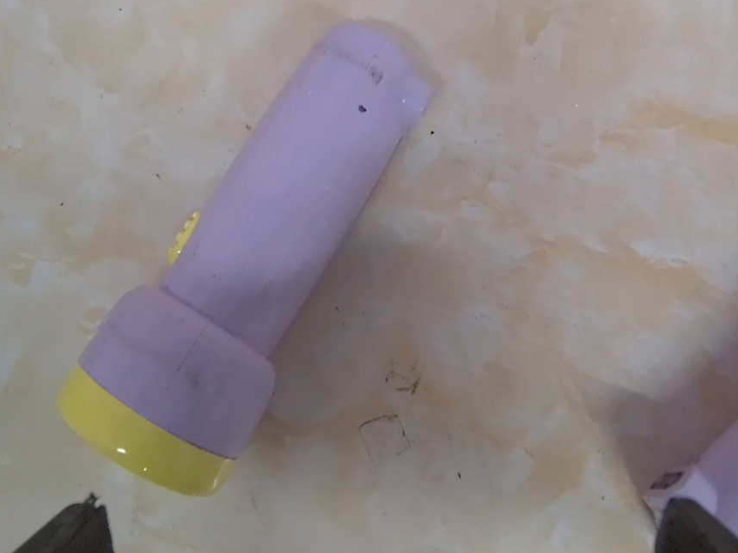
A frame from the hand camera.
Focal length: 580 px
Q1. What's the z-distance of the spot at pixel 415,341 from the camera?
A1. 17.6 cm

Q2. How far from the camera would you say the spot at pixel 247,124 is?
A2. 18.7 cm

Q3. Between the spot at pixel 194,341 and the spot at pixel 668,154, how far is it?
A3. 15.4 cm

Q4. Along the viewing direction, how far away is the spot at pixel 194,341?
A4. 13.5 cm

Q5. Estimate how far from the lens the spot at pixel 142,331 is.
A5. 13.3 cm

Q6. Hey, which is nearer the camera, the spot at pixel 668,154 or the spot at pixel 24,550?
A6. The spot at pixel 24,550

